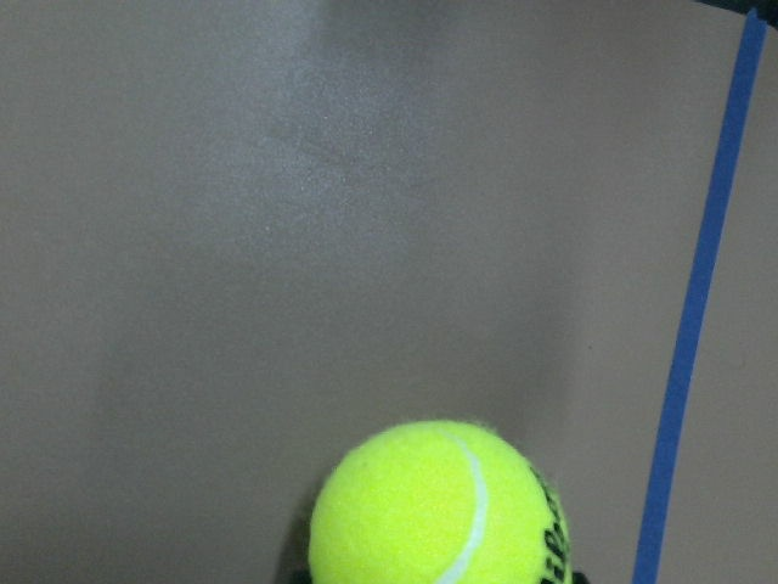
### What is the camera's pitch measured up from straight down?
~17 degrees.

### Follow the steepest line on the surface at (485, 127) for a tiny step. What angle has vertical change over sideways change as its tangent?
~0 degrees.

